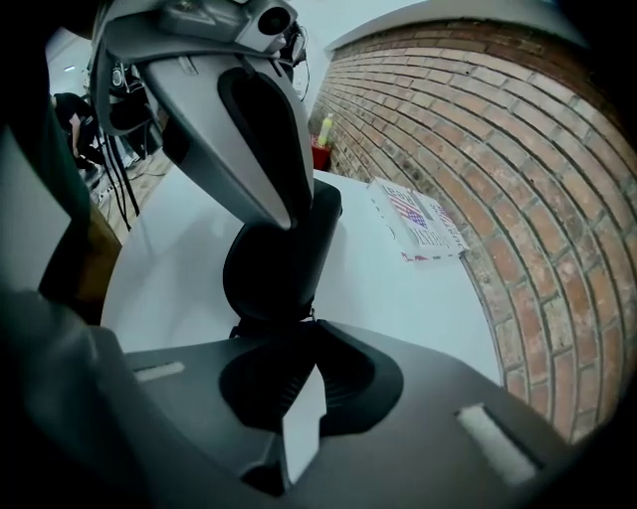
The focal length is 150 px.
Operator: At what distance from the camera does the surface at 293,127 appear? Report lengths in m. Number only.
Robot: 0.076
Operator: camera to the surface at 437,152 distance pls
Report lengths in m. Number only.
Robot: 0.342
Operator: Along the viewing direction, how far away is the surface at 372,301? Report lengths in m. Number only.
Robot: 0.156
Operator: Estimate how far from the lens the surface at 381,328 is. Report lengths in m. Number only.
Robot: 0.140
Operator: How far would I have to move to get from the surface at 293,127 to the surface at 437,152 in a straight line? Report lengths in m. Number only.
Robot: 0.513
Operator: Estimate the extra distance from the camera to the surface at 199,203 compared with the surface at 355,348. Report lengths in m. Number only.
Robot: 0.079
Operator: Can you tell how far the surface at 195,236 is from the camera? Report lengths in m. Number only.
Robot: 0.125
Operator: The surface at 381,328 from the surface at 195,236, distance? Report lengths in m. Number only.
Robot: 0.213
